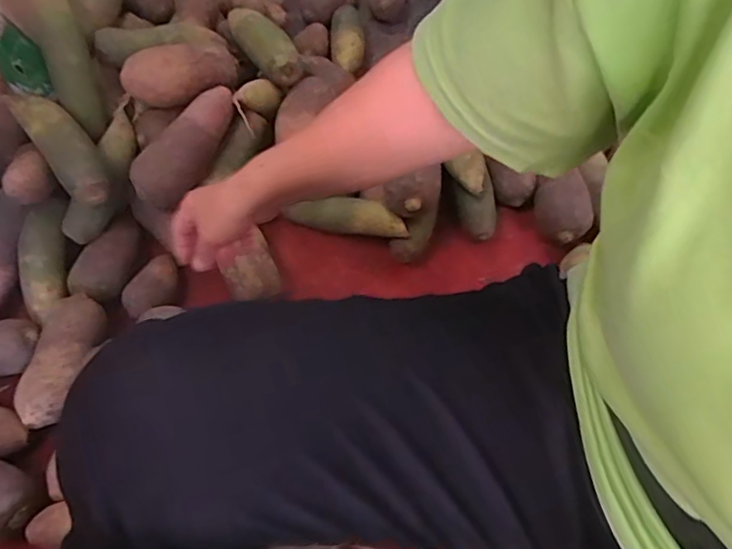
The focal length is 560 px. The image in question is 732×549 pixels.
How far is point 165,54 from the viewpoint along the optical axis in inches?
28.90

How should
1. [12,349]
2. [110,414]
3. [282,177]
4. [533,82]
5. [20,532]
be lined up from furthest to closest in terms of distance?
[12,349]
[20,532]
[282,177]
[533,82]
[110,414]

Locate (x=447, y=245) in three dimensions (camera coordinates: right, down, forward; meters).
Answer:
(0.114, -0.040, 0.805)

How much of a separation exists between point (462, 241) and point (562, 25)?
1.849ft

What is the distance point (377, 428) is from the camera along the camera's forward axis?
26.3cm

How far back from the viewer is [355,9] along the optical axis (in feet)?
3.44

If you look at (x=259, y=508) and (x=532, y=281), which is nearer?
(x=259, y=508)

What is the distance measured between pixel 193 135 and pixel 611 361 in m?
0.58

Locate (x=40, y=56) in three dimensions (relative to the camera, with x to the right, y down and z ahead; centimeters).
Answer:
(-42.2, -28.3, 71.5)

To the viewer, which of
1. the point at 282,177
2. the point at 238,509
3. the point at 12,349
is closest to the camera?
the point at 238,509

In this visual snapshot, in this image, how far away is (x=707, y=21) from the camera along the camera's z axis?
0.21 meters

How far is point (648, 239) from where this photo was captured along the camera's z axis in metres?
0.24

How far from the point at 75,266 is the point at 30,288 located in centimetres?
6.2

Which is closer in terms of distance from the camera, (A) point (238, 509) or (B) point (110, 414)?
(B) point (110, 414)

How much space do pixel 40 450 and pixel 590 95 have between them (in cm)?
67.2

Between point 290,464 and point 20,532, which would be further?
point 20,532

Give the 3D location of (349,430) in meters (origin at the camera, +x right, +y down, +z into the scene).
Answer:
(-0.008, 0.071, 0.254)

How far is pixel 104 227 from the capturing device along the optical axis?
2.456 feet

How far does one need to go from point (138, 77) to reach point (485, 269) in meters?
0.54

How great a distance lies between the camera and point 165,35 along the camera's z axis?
79.1 centimetres

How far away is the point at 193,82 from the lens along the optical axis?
29.57 inches

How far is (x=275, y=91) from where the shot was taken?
0.80 meters

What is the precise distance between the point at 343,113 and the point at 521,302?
182 millimetres
